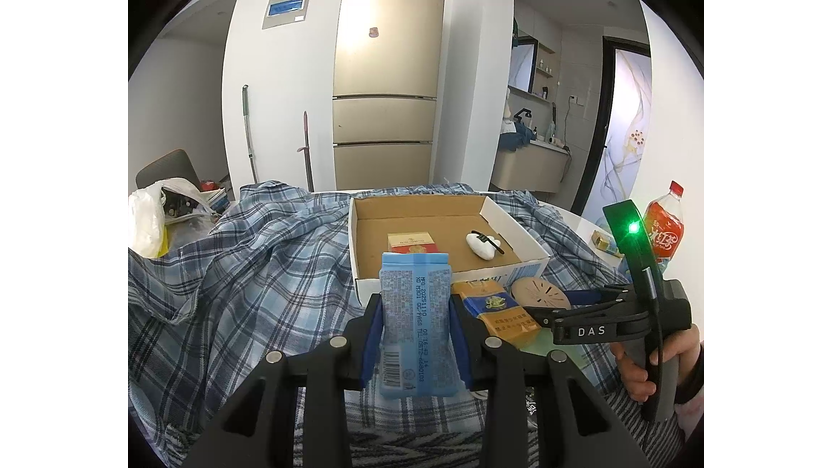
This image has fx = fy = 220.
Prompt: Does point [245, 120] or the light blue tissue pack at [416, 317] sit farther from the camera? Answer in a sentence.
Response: Point [245, 120] is deeper.

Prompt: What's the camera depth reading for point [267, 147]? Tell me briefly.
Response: 122.7 centimetres, roughly.

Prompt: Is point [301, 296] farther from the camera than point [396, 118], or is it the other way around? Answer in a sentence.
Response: Point [396, 118], it's more distant.

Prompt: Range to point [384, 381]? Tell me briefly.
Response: Around 9.5 centimetres.

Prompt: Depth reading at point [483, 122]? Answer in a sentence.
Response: I'd say 117.2 centimetres.

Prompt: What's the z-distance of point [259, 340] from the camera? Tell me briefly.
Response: Approximately 15.3 centimetres.

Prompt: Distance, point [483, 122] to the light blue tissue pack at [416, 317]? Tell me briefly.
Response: Approximately 138.4 centimetres.

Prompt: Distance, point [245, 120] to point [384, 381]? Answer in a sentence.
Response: I'd say 177.6 centimetres.

